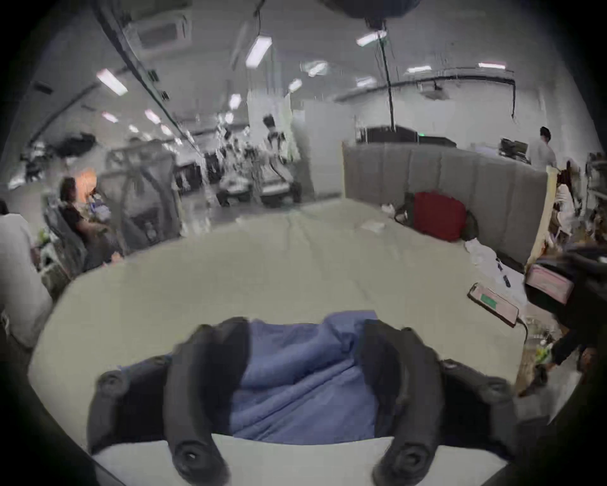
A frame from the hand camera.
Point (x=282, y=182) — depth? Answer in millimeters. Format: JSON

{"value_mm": 3020}

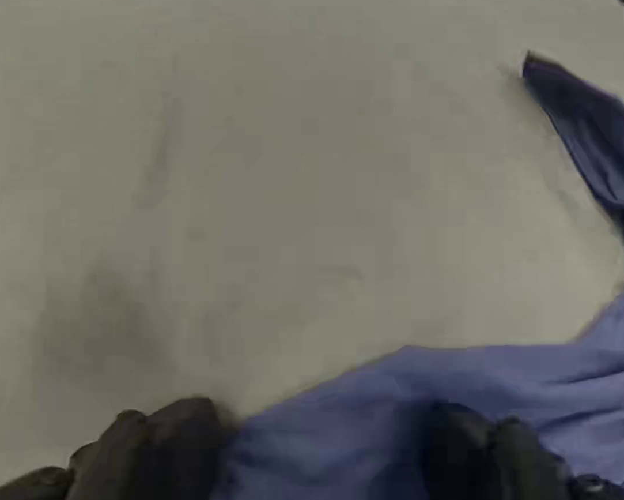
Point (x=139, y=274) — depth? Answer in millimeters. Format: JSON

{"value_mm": 104}

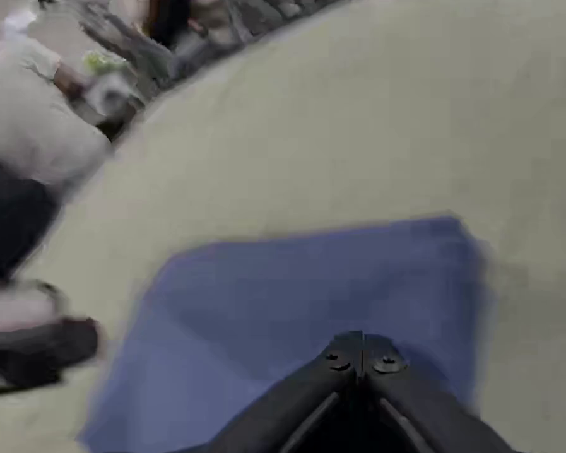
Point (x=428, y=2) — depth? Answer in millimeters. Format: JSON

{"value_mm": 490}

